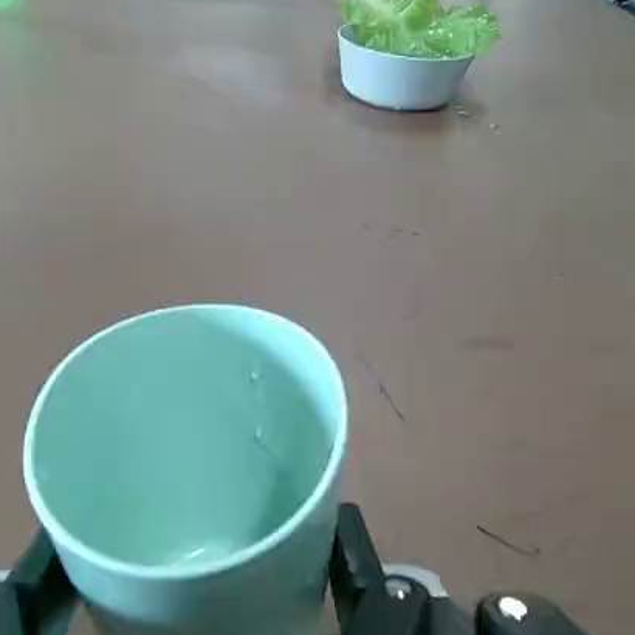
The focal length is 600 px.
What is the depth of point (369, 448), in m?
0.23
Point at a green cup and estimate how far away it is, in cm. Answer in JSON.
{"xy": [188, 465], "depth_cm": 16.7}
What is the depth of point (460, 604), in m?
0.18
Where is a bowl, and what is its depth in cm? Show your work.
Pixel: (400, 78)
Edge pixels: (339, 60), (456, 90)
Apparent size = √((456 - 339)² + (90 - 60)²) = 121 px
True size ≈ 10.1 cm
Distance from the camera = focal length · true size / apparent size = 600 · 10.1 / 121 = 50.1 cm
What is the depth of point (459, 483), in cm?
21.7
